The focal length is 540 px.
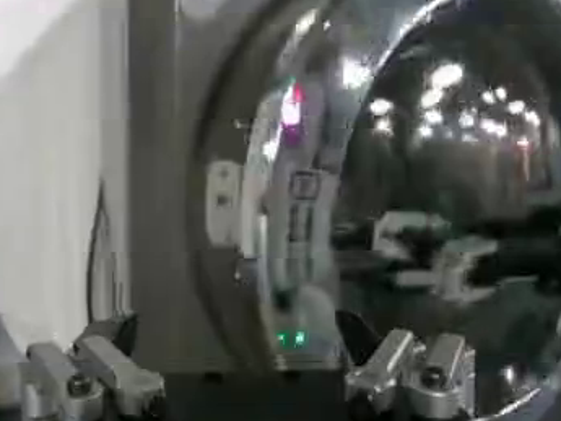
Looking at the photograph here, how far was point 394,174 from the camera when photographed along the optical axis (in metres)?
0.545

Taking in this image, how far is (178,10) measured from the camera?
18.71 inches

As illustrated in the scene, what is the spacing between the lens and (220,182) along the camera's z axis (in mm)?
512

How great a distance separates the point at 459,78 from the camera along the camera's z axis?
0.556 meters

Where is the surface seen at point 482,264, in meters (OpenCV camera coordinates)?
(0.142, 0.038, 0.402)

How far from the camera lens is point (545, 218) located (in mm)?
455

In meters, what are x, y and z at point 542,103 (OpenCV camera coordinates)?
(0.269, -0.111, 0.586)

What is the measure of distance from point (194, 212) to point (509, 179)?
1.051 ft

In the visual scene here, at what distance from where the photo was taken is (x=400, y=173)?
1.795 feet

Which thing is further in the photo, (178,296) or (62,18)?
(62,18)

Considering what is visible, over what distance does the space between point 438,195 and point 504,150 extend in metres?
0.086

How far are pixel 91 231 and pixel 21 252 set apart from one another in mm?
147

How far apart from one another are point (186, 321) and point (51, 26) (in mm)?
774

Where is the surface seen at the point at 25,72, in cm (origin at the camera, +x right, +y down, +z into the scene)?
(-50.6, -27.4, 100.7)

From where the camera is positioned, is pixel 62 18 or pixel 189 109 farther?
pixel 62 18

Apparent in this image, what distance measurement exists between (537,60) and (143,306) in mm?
466

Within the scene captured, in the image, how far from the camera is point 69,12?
1.027 m

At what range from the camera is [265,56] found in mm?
502

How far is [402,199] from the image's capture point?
21.59 inches

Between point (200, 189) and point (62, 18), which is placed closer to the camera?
point (200, 189)

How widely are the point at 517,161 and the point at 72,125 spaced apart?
2.737 ft
